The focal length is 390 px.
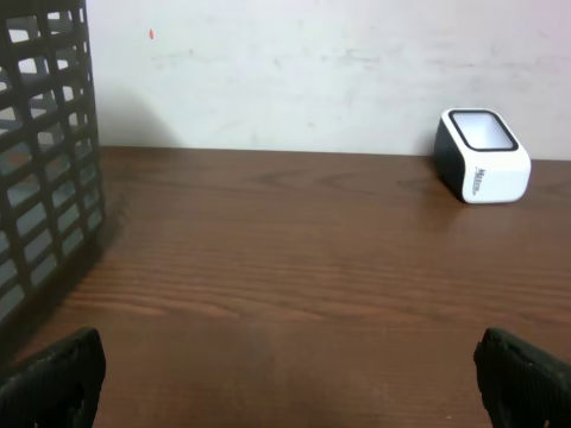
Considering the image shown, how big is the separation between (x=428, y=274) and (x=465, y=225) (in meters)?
0.113

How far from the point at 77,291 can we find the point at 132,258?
5.9 cm

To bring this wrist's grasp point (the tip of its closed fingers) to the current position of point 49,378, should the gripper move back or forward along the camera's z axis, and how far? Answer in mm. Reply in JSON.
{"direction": "back", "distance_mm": 19}

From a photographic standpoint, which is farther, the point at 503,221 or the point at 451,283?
the point at 503,221

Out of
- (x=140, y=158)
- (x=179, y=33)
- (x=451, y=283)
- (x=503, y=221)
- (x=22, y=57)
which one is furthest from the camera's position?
(x=140, y=158)

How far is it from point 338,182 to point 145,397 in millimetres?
359

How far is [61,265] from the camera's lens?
0.310 meters

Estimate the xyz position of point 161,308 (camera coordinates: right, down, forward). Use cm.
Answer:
(-10.6, 8.0, 32.8)

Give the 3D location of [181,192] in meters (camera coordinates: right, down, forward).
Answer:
(-0.134, -0.028, 0.497)

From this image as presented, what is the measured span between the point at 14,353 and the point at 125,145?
0.401m

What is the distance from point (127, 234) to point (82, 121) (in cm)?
14.8

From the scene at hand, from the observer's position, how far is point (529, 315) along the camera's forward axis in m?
0.332

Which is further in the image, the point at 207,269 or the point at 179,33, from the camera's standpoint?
the point at 179,33

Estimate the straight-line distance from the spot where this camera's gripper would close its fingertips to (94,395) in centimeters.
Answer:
4.7

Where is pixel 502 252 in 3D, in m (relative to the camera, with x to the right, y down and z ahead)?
(0.230, 0.041, 0.407)

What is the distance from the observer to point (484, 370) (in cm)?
8.9

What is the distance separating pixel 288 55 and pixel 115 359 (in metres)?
0.439

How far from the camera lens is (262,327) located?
315 mm

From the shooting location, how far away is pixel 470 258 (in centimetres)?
39.5

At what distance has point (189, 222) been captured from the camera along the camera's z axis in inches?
17.30

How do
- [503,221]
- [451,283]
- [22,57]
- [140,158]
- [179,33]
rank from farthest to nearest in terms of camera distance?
[140,158] → [179,33] → [503,221] → [451,283] → [22,57]

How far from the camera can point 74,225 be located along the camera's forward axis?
1.052 feet

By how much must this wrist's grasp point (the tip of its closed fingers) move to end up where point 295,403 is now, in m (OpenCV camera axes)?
(0.007, 0.094, 0.165)

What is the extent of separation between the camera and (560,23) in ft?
1.672

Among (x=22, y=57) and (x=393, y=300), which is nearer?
(x=22, y=57)

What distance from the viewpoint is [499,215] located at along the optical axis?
469 millimetres

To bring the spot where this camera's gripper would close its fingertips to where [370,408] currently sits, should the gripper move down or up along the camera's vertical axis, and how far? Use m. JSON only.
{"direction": "down", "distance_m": 0.097}
